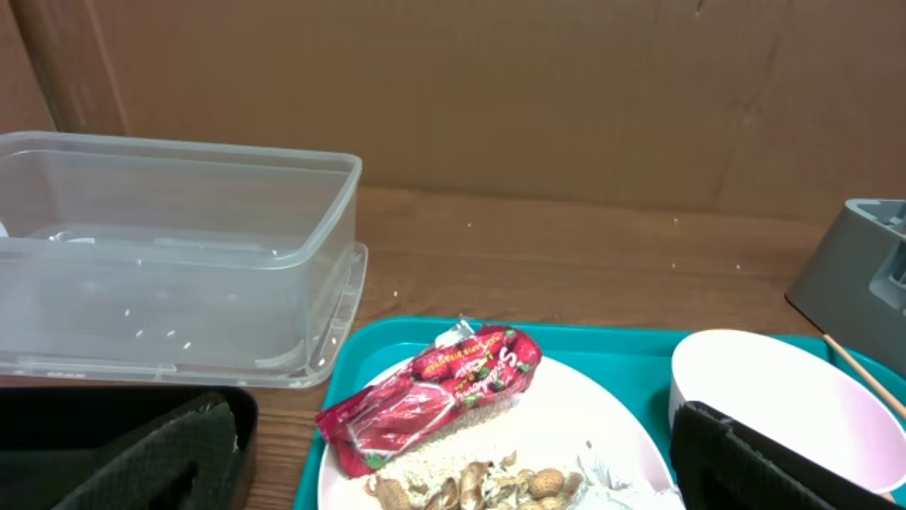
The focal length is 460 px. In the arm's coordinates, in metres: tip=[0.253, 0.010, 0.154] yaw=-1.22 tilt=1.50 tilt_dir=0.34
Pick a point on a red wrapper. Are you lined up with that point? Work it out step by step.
Red wrapper: at (470, 374)
Going straight down, the gripper lands: below the image
Gap right in the image ≈ 0.021 m
Gap up in the image ≈ 0.142 m
Image right, in the arm's axes = (cos(yaw), sin(yaw)) = (cos(-1.22), sin(-1.22)) = (0.344, -0.939)
Image up, in the arm's axes = (-sin(yaw), cos(yaw)) = (0.939, 0.344)
Move = gap right · image right + gap up · image up = 0.021 · (0.344, -0.939) + 0.142 · (0.939, 0.344) = (0.141, 0.029) m
New position = tip + move = (0.253, 0.010) + (0.141, 0.029) = (0.394, 0.039) m
Length of the move = √(0.141² + 0.029²) = 0.144 m
Lined up (within 0.02 m)? 0.144 ≥ 0.02, so no
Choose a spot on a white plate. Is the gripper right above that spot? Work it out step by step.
White plate: at (571, 410)
Going straight down, the gripper lands: below the image
Gap right in the image ≈ 0.088 m
Gap up in the image ≈ 0.140 m
Image right, in the arm's axes = (cos(yaw), sin(yaw)) = (cos(-1.22), sin(-1.22)) = (0.344, -0.939)
Image up, in the arm's axes = (-sin(yaw), cos(yaw)) = (0.939, 0.344)
Move = gap right · image right + gap up · image up = 0.088 · (0.344, -0.939) + 0.140 · (0.939, 0.344) = (0.162, -0.034) m
New position = tip + move = (0.253, 0.010) + (0.162, -0.034) = (0.415, -0.024) m
Length of the move = √(0.162² + (-0.034)²) = 0.166 m
Lined up (within 0.02 m)? 0.166 ≥ 0.02, so no
